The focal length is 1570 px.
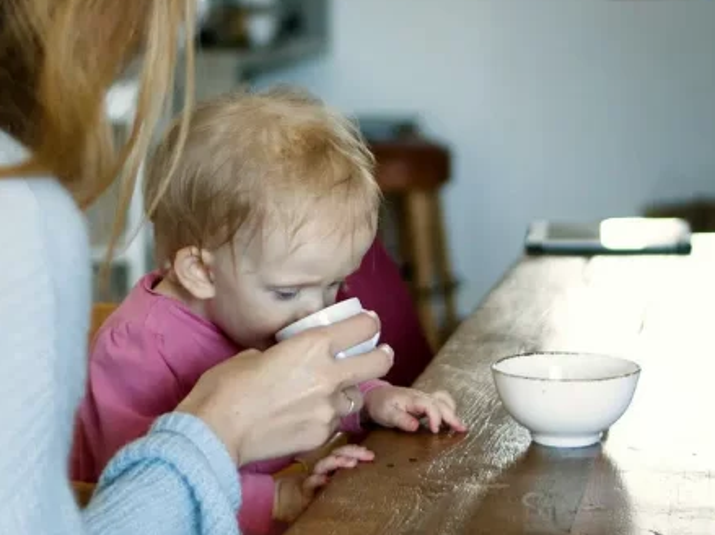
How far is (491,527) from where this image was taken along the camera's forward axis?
1100 mm

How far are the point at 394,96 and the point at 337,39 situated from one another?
28 cm

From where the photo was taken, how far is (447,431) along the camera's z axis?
4.57 feet

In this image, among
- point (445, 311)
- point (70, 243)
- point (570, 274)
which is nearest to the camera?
point (70, 243)

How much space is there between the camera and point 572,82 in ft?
17.3

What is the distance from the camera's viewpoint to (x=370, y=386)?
5.10ft

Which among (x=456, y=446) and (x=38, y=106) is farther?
(x=456, y=446)

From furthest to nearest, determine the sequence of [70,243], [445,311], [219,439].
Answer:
[445,311] → [219,439] → [70,243]

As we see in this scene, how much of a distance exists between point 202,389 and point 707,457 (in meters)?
0.42

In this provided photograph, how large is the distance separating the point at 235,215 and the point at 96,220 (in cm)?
218

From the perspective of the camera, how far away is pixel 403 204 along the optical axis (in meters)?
4.92

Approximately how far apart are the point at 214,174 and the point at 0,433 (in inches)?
27.1

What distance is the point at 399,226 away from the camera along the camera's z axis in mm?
4964

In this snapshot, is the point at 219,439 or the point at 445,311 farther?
the point at 445,311

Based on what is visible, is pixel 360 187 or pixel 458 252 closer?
pixel 360 187

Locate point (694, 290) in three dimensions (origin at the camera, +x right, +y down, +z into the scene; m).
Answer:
(0.45, 0.03, 2.12)

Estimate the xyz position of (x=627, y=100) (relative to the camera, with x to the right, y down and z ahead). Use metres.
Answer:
(0.90, -0.56, 5.24)

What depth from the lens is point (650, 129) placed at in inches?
207

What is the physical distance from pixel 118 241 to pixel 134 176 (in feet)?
0.26

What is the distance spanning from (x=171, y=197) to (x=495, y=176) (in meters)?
3.77

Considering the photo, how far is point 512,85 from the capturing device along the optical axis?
530 cm

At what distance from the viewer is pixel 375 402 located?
144 cm

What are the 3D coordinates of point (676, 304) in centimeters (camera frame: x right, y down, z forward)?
(41, 5, 201)
